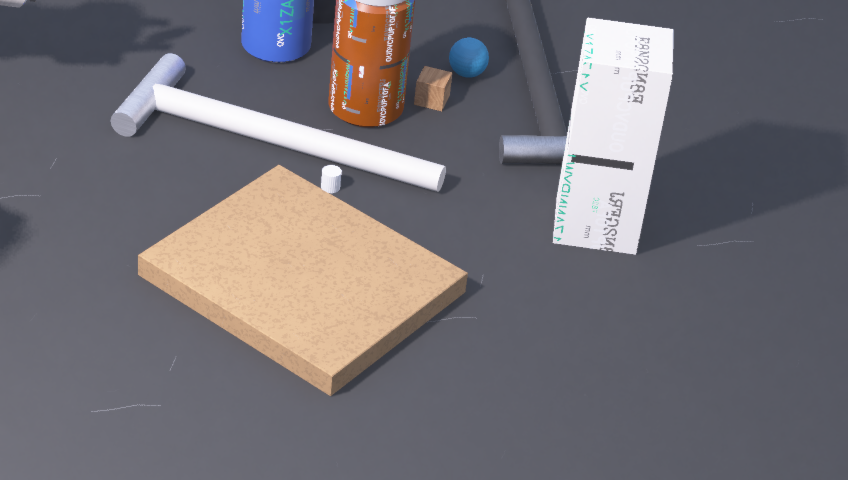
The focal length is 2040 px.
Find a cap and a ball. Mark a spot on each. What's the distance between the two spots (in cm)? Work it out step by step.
Cap: pixel (331, 179), depth ≈ 187.3 cm
Ball: pixel (468, 57), depth ≈ 202.2 cm
Difference across the image ≈ 18.0 cm
Depth difference = 202.2 - 187.3 = 14.9 cm
Distance = √(difference across the image² + depth difference²) = √(18.0² + 14.9²) = 23.4 cm
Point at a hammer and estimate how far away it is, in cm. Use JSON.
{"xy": [539, 94], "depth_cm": 199.8}
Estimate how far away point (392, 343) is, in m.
1.720
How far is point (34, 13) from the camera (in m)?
2.067
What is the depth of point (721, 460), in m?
1.658
